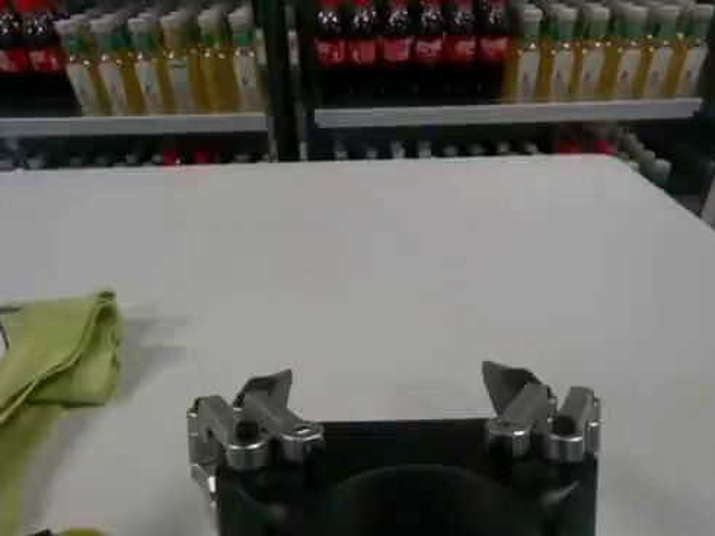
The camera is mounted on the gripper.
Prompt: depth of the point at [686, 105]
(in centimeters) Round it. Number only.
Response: 108

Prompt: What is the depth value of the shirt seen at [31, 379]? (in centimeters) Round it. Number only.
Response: 30

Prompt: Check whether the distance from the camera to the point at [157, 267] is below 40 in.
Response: yes

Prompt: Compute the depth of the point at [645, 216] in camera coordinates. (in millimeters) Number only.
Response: 498

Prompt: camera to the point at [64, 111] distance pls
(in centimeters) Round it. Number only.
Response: 113

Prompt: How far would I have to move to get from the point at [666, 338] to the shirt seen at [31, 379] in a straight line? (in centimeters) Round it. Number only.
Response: 42

